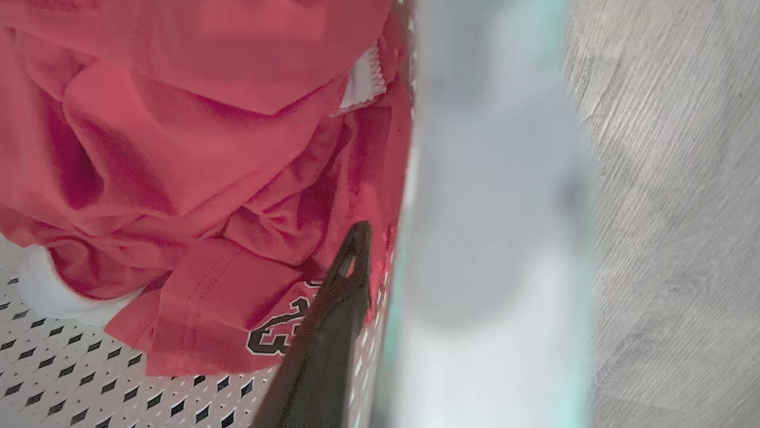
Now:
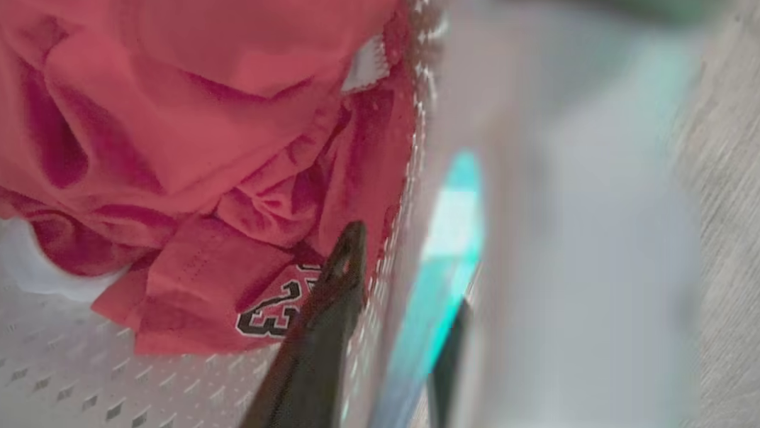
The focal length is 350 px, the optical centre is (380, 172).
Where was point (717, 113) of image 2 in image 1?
[656, 2]
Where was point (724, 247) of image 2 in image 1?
[663, 110]
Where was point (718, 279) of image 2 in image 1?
[659, 137]
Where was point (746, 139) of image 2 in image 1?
[678, 22]
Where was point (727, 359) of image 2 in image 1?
[668, 206]
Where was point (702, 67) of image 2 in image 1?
out of view
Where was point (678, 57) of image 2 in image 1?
out of view
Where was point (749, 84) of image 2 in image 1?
out of view
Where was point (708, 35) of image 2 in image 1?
out of view
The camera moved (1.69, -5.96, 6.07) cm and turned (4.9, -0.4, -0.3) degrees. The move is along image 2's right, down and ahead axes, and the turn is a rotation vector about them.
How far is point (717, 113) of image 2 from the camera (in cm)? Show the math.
Match in image 1: (656, 2)
Lens distortion: too large to triangulate
Depth ≈ 15.7 cm
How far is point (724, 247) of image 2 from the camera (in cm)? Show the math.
Match in image 1: (663, 110)
Lens distortion: too large to triangulate
Depth ≈ 17.2 cm
